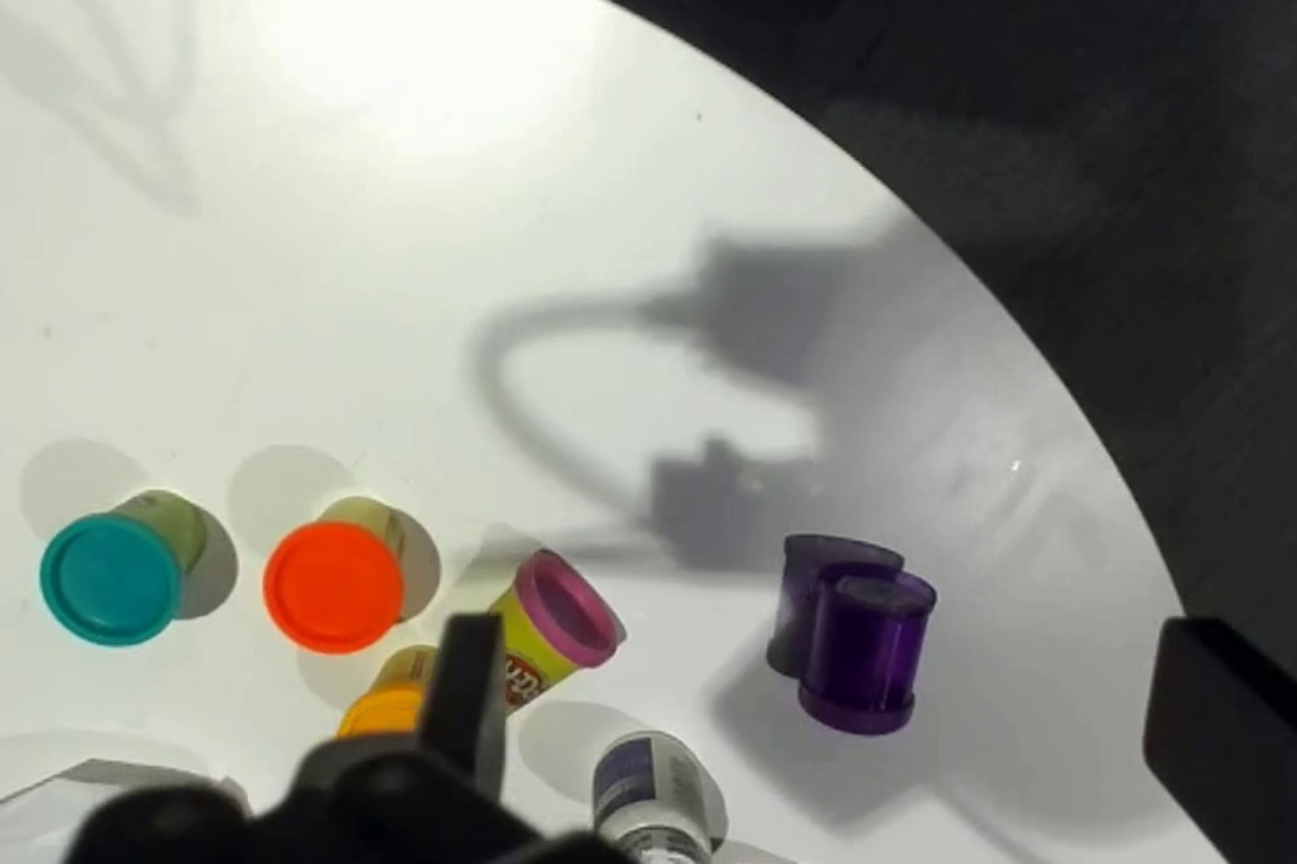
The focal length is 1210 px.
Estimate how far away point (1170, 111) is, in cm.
116.2
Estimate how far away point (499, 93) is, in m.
0.44
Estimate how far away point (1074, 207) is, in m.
1.19
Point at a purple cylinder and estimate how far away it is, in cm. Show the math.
Pixel: (873, 610)
Endpoints: (848, 730), (881, 577)
Size in the image = √((881 − 848)² + (730 − 577)²) = 157 px
Real size ≈ 6.1 cm
Depth = focal length × real size / size in the image = 1210 × 6.1 / 157 = 47.0 cm
